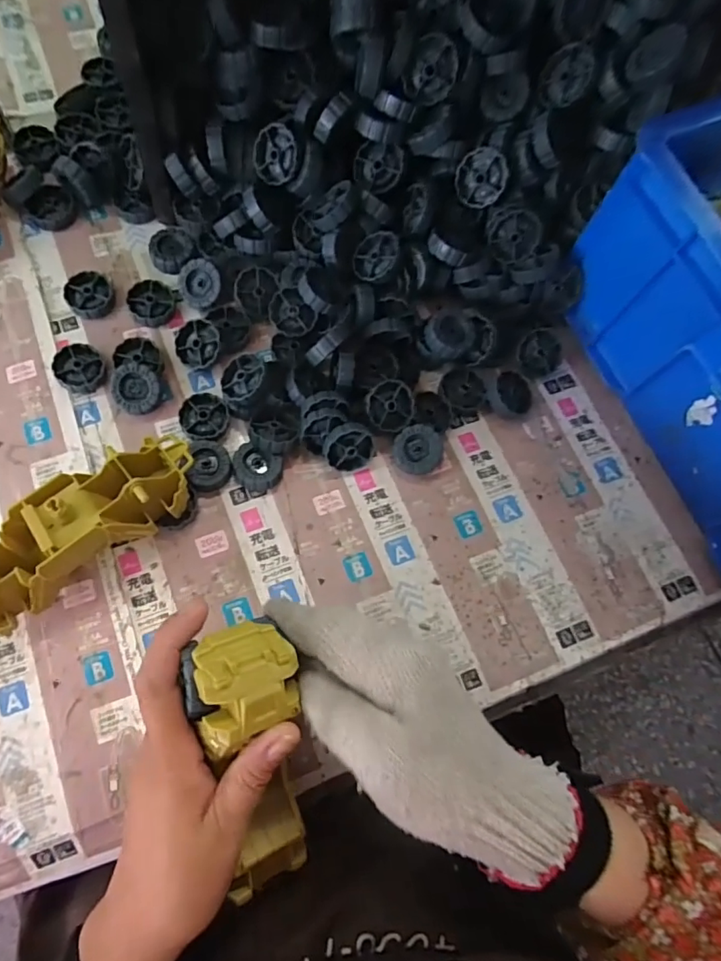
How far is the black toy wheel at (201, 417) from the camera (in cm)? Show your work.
Edges: (178, 417), (231, 417)
Actual size ≈ 4.2 cm
Size in pixels = 231 - 178 = 53 px
Focal length ≈ 520 px
Distance = focal length * actual size / size in pixels = 520 * 4.2 / 53 = 41.2 cm
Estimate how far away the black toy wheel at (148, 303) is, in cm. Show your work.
Edges: (125, 303), (177, 303)
Actual size ≈ 4.3 cm
Size in pixels = 177 - 125 = 52 px
Distance = focal length * actual size / size in pixels = 520 * 4.3 / 52 = 43.0 cm
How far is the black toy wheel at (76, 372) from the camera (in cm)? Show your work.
Edges: (51, 368), (107, 368)
Actual size ≈ 4.4 cm
Size in pixels = 107 - 51 = 56 px
Distance = focal length * actual size / size in pixels = 520 * 4.4 / 56 = 40.9 cm
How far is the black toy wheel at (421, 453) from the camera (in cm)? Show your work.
Edges: (391, 451), (444, 451)
Actual size ≈ 4.2 cm
Size in pixels = 444 - 391 = 53 px
Distance = focal length * actual size / size in pixels = 520 * 4.2 / 53 = 41.2 cm
